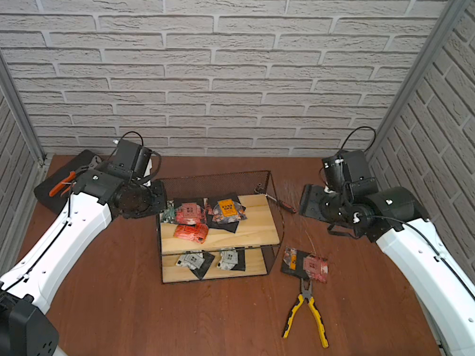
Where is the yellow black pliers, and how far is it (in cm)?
(306, 284), 92.3 cm
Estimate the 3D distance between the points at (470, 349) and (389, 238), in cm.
15.3
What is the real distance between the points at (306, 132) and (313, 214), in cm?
59.2
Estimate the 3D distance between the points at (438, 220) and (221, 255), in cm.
58.8
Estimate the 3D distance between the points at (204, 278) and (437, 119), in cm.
76.3
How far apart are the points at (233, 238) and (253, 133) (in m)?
0.489
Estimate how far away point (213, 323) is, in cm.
86.9
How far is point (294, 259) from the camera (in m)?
0.977
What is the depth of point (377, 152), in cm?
120.7
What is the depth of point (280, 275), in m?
0.951
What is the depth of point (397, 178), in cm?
110.2
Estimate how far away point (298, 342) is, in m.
0.843
